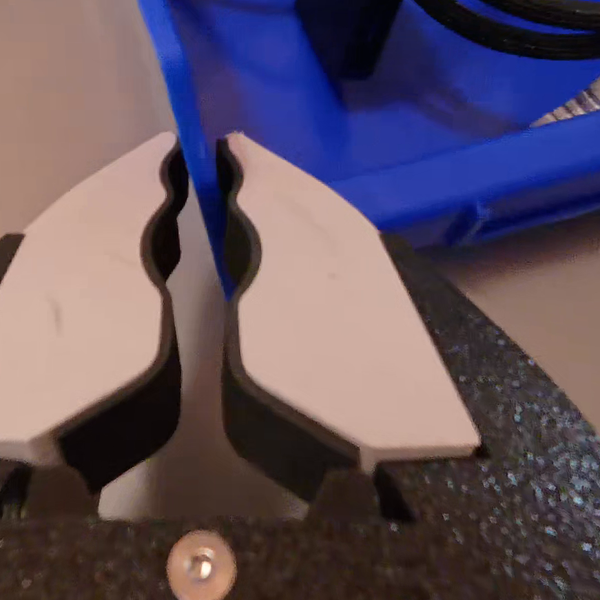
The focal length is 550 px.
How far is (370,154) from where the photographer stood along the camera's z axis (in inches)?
7.65

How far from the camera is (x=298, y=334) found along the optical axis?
8.0cm

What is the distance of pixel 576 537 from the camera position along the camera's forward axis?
6.6 centimetres

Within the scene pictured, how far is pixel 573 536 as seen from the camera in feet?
0.217

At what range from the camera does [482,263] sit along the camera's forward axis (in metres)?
0.188

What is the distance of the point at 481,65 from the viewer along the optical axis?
0.692 feet

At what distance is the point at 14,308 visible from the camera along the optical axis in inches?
2.97

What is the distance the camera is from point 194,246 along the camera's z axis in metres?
0.181
